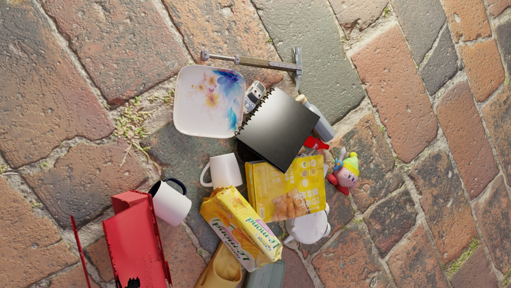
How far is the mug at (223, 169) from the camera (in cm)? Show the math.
Edges: (199, 177), (241, 177)
Real span ≈ 11.4 cm
Span in the image = 241 - 199 = 42 px
Focal length ≈ 370 px
Distance = focal length × real span / span in the image = 370 × 11.4 / 42 = 100.4 cm
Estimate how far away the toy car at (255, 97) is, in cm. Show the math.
Edges: (263, 85), (243, 112)
Real span ≈ 9.6 cm
Span in the image = √((263 - 243)² + (112 - 85)²) = 34 px
Distance = focal length × real span / span in the image = 370 × 9.6 / 34 = 104.5 cm
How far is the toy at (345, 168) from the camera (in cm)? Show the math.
Edges: (356, 152), (337, 189)
Real span ≈ 13.3 cm
Span in the image = √((356 - 337)² + (189 - 152)²) = 42 px
Distance = focal length × real span / span in the image = 370 × 13.3 / 42 = 117.2 cm
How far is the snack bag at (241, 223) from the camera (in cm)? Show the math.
Edges: (214, 189), (274, 262)
Real span ≈ 24.2 cm
Span in the image = √((274 - 214)² + (262 - 189)²) = 94 px
Distance = focal length × real span / span in the image = 370 × 24.2 / 94 = 95.3 cm
